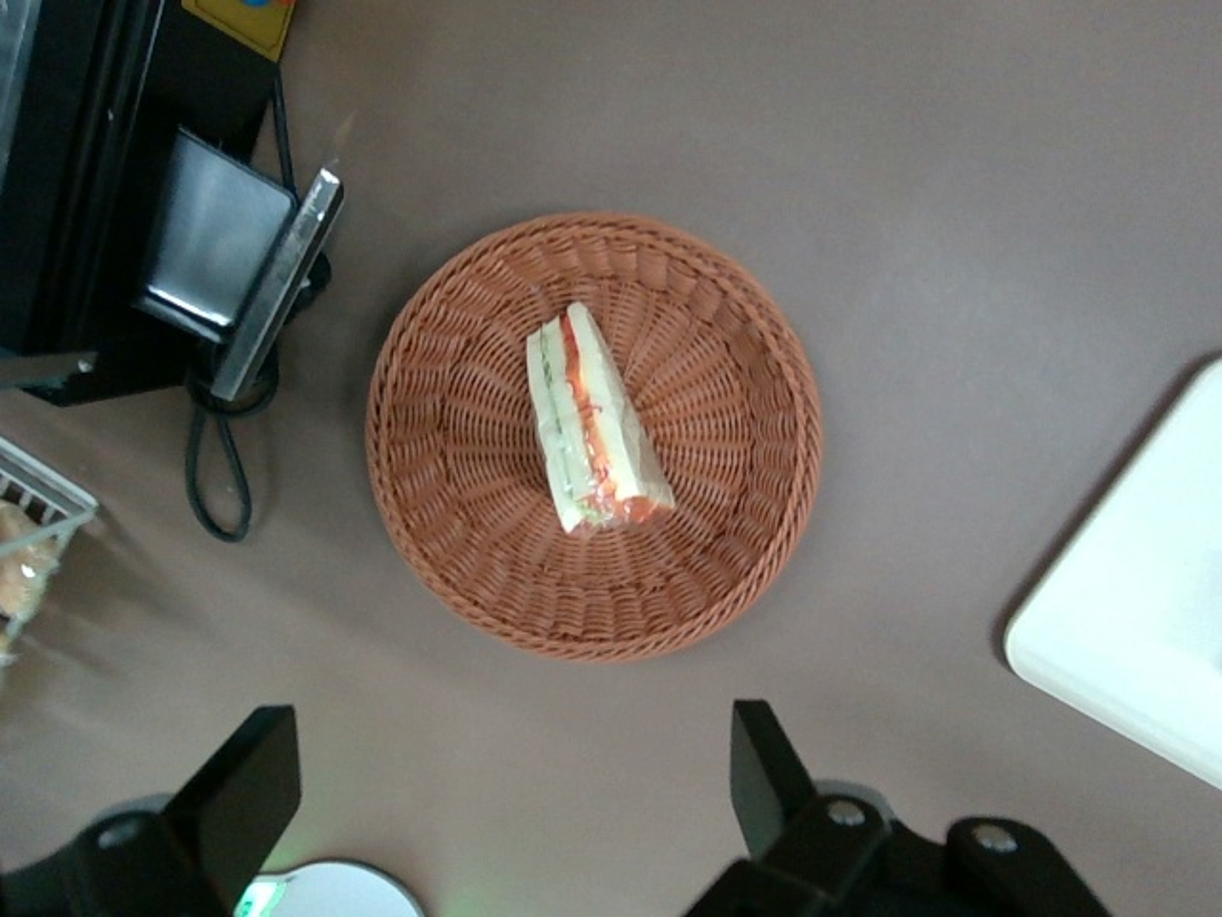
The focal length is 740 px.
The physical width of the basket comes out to 29.1 centimeters.
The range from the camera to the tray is 53.2 centimeters.
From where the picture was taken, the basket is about 52.0 centimeters away.
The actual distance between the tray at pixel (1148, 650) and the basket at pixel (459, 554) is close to 50.1 centimeters.
